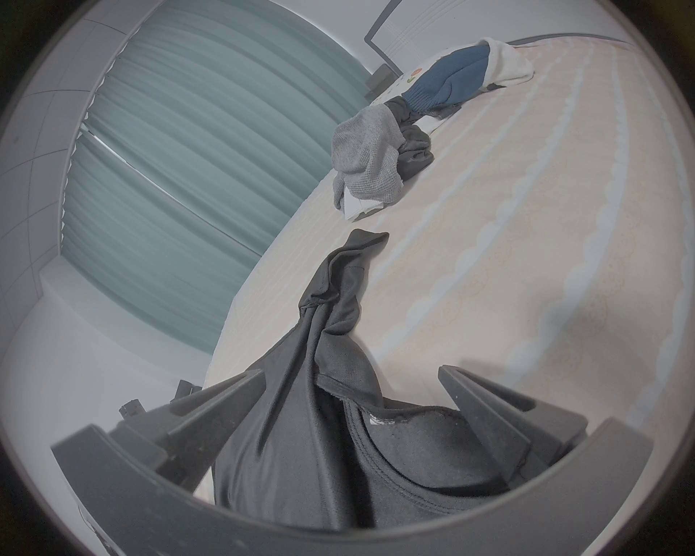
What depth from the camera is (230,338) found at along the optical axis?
2.257ft

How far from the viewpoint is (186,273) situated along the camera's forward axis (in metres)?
1.416

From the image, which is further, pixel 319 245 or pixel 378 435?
pixel 319 245

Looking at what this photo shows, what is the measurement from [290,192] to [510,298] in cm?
147.9

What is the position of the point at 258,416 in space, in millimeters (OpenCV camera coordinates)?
(-128, 201, 219)

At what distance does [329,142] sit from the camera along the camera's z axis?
46.17 inches

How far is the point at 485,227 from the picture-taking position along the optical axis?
130 millimetres

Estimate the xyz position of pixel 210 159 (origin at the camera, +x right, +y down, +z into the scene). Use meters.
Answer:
(-0.995, -0.866, 1.029)

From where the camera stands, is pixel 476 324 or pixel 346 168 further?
pixel 346 168

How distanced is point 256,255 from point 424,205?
5.125ft

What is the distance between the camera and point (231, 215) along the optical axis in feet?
4.211

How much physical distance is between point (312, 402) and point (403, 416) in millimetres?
73

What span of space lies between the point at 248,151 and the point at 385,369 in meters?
1.541

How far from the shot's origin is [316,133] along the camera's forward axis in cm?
112.2

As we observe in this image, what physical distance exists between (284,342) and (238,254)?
4.853 ft

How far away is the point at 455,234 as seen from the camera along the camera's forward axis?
0.152 m

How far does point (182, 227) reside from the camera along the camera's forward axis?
121.3cm

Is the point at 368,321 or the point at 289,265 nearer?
the point at 368,321

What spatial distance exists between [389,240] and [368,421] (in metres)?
0.187

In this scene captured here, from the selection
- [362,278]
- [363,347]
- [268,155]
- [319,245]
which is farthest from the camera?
[268,155]

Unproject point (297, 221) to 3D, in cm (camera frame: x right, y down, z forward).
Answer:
(-22.8, -26.6, 83.7)

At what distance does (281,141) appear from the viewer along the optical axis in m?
1.103

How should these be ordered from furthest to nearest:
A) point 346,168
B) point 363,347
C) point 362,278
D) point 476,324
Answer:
point 346,168, point 362,278, point 363,347, point 476,324
